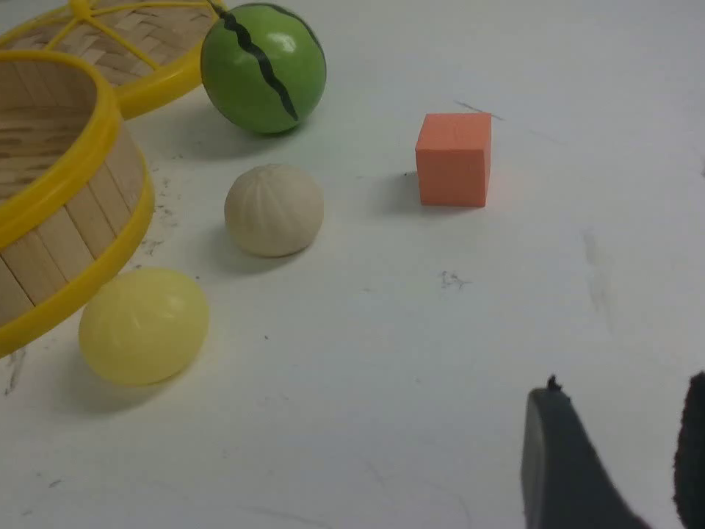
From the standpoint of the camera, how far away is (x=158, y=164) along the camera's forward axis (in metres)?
0.433

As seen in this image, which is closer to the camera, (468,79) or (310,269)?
(310,269)

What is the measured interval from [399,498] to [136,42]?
1.345 ft

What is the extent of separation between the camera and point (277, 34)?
15.31 inches

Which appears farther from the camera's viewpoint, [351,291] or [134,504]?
[351,291]

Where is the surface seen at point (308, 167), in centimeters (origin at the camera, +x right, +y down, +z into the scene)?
(-2.6, -5.9, 40.3)

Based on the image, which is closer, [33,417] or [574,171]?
[33,417]

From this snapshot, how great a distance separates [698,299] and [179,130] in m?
0.337

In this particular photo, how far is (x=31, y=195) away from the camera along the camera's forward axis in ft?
1.008

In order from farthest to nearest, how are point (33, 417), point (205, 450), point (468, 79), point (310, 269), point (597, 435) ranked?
point (468, 79), point (310, 269), point (33, 417), point (205, 450), point (597, 435)

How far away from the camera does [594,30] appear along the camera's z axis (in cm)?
46.9

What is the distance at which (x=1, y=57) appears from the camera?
0.432m

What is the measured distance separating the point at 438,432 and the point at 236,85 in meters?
0.238

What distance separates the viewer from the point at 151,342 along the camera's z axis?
28.0 centimetres

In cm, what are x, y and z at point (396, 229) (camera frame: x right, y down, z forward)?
(2.3, -1.8, 34.9)

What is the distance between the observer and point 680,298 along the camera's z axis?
285 mm

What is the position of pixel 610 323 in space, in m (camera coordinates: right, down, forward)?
(0.109, 0.025, 0.281)

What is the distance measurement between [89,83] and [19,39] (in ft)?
0.669

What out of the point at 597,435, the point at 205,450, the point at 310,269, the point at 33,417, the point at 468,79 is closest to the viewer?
the point at 597,435

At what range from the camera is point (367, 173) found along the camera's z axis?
390mm

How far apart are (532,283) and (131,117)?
31.9 cm

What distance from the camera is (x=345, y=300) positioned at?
31.7 cm

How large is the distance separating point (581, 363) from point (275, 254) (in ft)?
0.519
